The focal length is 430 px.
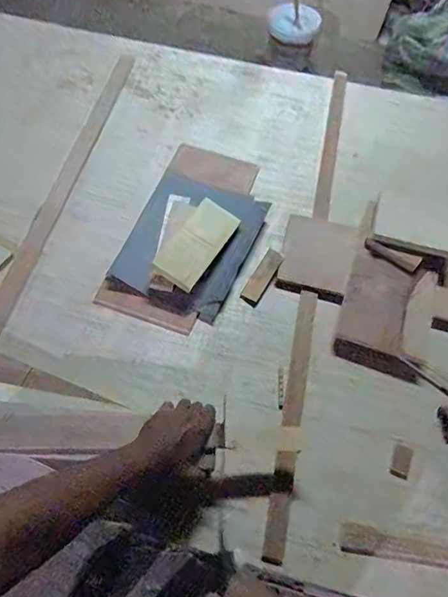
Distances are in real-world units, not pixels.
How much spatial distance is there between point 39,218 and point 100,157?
20.8 centimetres

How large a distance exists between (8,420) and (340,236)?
0.713m

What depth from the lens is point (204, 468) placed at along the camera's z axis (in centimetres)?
59.2

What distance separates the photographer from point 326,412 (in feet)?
2.382

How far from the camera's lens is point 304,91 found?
1182mm

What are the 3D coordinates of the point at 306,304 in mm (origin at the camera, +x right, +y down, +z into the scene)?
(156, 13, 838)

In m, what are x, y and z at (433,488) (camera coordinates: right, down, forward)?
(0.345, 0.314, 0.702)

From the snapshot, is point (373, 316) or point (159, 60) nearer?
point (373, 316)

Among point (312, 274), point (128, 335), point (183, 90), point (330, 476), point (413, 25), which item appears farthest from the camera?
point (413, 25)

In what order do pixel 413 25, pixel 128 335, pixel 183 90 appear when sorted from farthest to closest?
pixel 413 25
pixel 183 90
pixel 128 335

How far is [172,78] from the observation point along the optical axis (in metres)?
1.150

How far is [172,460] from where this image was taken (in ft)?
1.840

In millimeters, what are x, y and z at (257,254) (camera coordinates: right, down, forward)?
(67, -87, 885)

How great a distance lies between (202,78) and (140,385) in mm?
840

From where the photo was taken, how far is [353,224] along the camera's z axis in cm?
94.5

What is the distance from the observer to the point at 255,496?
64.8cm

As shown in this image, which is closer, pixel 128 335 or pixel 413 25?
pixel 128 335

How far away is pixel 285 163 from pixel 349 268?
1.041ft

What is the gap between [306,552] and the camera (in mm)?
615

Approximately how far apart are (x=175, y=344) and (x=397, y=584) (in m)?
0.497

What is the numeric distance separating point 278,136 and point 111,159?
1.326 ft

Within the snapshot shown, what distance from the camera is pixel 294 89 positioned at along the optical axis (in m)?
1.181

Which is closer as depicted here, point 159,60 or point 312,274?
point 312,274
